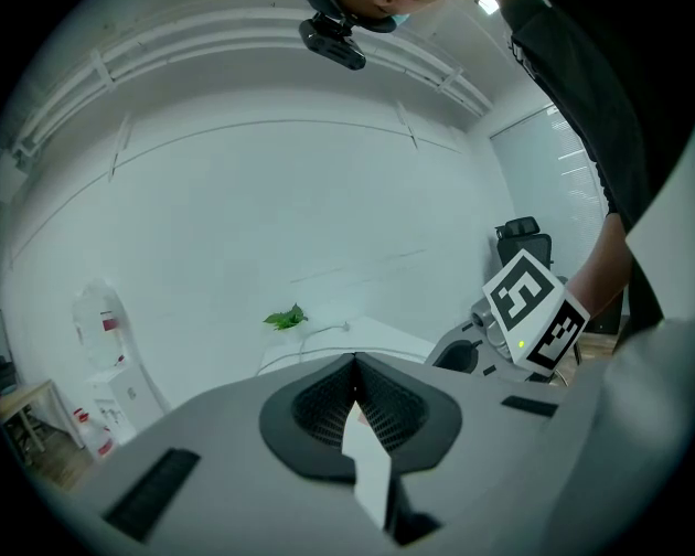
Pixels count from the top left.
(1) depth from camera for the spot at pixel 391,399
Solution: approx. 7.4 cm
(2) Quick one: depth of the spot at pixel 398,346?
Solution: approx. 56.1 cm
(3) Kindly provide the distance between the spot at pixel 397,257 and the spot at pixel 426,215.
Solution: approx. 49.7 cm
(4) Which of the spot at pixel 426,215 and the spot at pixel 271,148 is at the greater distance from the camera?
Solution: the spot at pixel 426,215
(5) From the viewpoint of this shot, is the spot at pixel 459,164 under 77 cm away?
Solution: no
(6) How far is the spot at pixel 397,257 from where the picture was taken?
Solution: approx. 111.6 cm
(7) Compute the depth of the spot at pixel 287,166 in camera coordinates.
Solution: approx. 85.7 cm
